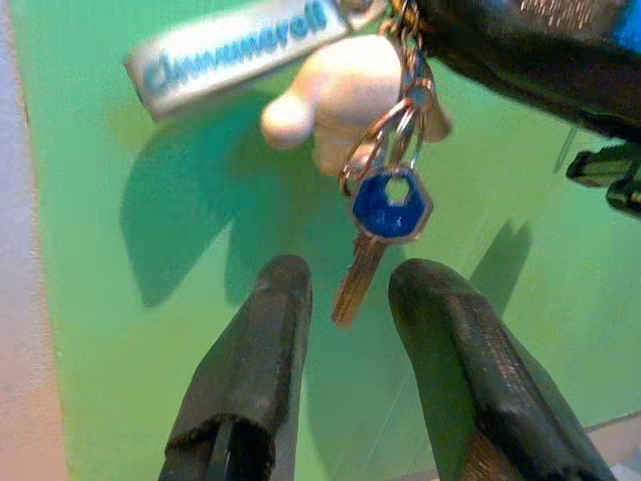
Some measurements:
Input: Distance from camera to the spot at (x=337, y=94) minus distance to the spot at (x=223, y=356): what is it? In inches, please.
Output: It's 0.8 in farther away.
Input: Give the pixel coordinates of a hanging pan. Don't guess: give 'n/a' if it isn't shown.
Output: n/a
Input: What's the range from the camera to the spot at (x=17, y=424)? In inches, please.
Output: About 6.0 in.
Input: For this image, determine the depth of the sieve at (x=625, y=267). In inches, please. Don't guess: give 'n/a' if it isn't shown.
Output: n/a
Input: Where in the image do you see a white figurine charm, and how far from the camera (in inches)? Don't guess: give 'n/a' if it isn't shown.
Output: (x=337, y=94), 3.4 in
Input: Estimate depth: the grey lettered tag at (x=236, y=49). In inches, please. Don't guess: give 'n/a' if it isn't shown.
Output: Close to 3.4 in.
